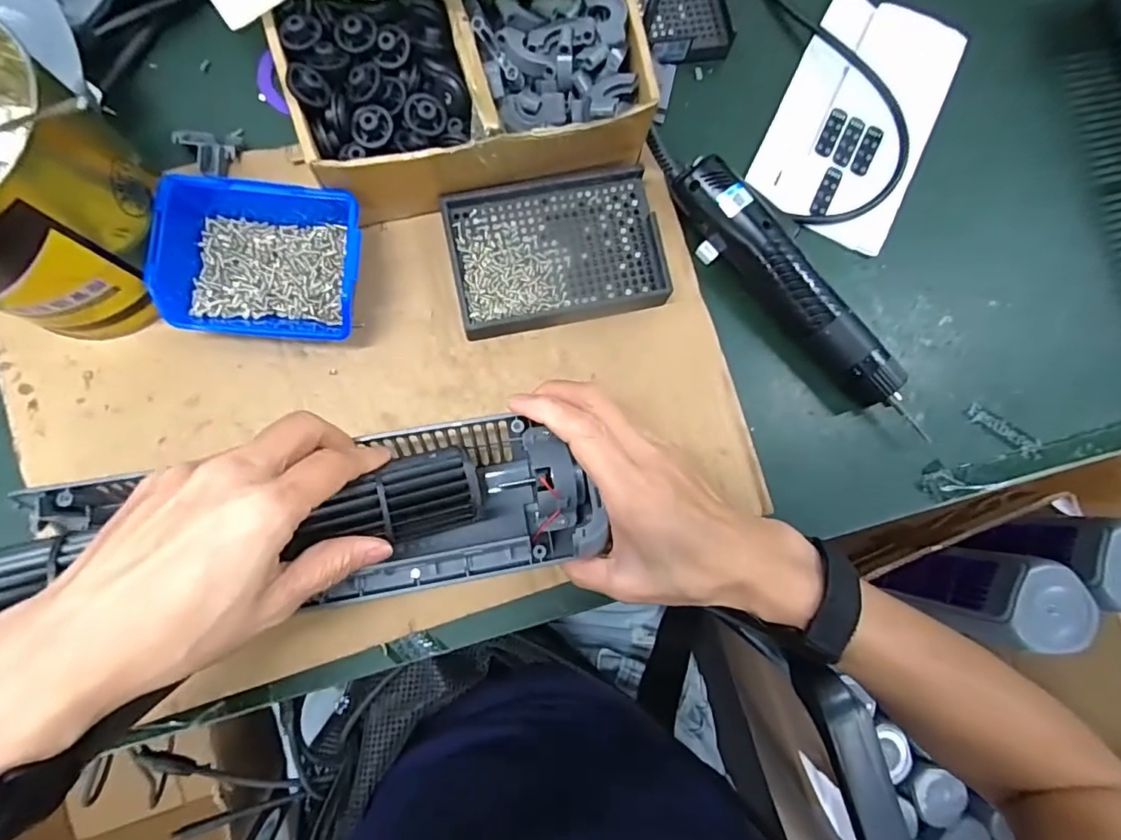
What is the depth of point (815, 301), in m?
0.350
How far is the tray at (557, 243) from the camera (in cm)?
35.6
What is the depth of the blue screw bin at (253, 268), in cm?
32.5
